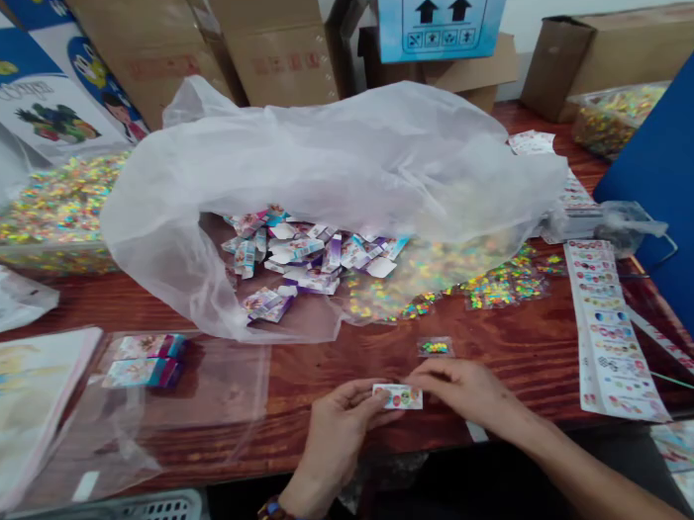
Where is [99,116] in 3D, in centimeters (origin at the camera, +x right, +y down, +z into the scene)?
(-54.7, -42.3, 79.6)

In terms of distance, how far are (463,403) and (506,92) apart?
1.28 m

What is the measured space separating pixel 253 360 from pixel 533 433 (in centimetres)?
35.5

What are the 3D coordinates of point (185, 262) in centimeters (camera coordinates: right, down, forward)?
(-17.8, 0.6, 37.0)

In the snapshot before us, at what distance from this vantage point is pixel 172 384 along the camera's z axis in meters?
0.44

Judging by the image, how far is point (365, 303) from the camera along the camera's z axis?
479mm

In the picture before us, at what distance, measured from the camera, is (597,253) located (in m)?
0.48

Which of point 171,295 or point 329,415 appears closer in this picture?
point 329,415

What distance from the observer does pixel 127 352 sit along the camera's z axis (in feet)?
1.40

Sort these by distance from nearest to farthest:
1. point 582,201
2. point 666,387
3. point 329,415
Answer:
point 329,415, point 666,387, point 582,201

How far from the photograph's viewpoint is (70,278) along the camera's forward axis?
2.120 feet

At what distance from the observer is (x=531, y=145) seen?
671 millimetres

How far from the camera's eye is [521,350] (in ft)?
1.28

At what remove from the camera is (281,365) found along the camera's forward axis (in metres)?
0.43

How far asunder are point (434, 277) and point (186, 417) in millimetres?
407

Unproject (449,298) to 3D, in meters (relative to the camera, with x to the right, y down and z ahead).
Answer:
(0.161, 0.082, 0.467)

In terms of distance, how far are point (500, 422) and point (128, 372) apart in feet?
1.43

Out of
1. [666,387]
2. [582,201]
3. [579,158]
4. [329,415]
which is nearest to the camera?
[329,415]

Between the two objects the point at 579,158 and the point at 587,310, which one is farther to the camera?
the point at 579,158

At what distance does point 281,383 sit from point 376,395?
147 mm

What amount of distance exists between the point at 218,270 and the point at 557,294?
1.637ft

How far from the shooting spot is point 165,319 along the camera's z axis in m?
0.53

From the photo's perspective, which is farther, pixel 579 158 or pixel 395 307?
pixel 579 158
